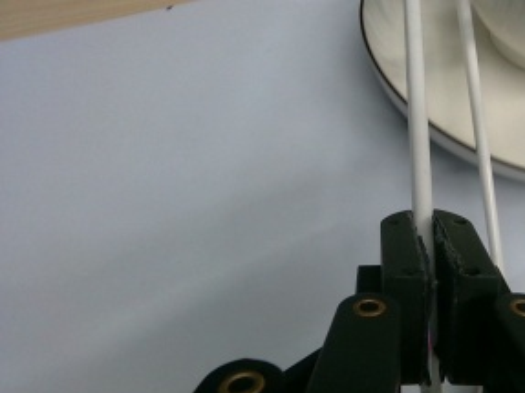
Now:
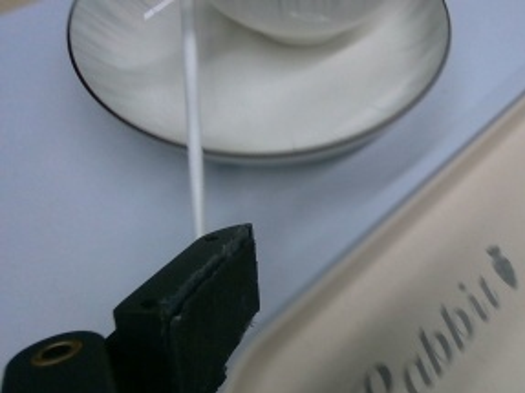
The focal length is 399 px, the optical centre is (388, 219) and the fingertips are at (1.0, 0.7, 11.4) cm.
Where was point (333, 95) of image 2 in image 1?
out of view
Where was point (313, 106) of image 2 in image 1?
out of view
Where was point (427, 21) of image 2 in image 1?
out of view
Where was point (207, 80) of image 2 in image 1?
[460, 83]
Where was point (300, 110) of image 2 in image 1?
out of view
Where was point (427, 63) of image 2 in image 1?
out of view
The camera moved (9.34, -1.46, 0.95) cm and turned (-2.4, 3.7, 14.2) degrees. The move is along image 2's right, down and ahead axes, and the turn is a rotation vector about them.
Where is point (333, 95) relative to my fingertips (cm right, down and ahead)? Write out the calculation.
Same point in image 1: out of view, so can't triangulate
Depth by eye ≈ 20.7 cm
Right of the camera = (x - centre x) * depth / focal length = (333 - 388) * 20.7 / 399 = -2.9 cm
Down from the camera = (y - centre y) * depth / focal length = (95 - 219) * 20.7 / 399 = -6.4 cm
From the fingertips = (right, down, depth) - fingertips = (-2.9, -6.4, 20.7) - (1.0, 0.7, 11.4) = (-3.9, -7.1, 9.3) cm
Between the fingers? no
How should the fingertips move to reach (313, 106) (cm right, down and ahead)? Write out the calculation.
Same point in image 1: out of view, so can't triangulate
Depth by eye ≈ 20.3 cm
Right of the camera = (x - centre x) * depth / focal length = (313 - 388) * 20.3 / 399 = -3.8 cm
Down from the camera = (y - centre y) * depth / focal length = (106 - 219) * 20.3 / 399 = -5.7 cm
From the fingertips = (right, down, depth) - fingertips = (-3.8, -5.7, 20.3) - (1.0, 0.7, 11.4) = (-4.8, -6.4, 8.9) cm
Between the fingers? no
